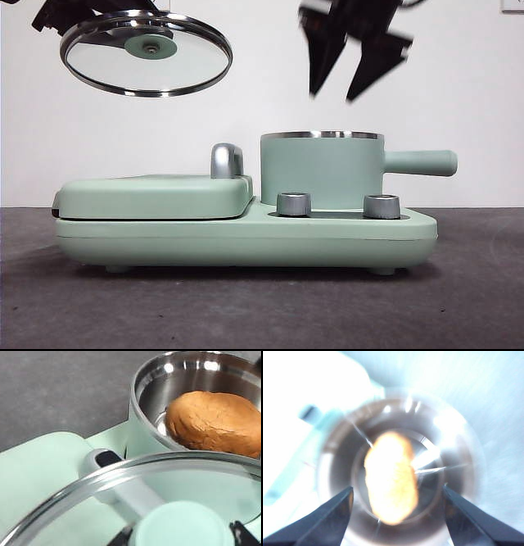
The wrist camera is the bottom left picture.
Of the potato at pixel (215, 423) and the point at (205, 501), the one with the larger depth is the potato at pixel (215, 423).
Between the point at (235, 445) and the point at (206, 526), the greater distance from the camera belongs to the point at (235, 445).
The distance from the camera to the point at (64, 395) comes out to 530 millimetres.
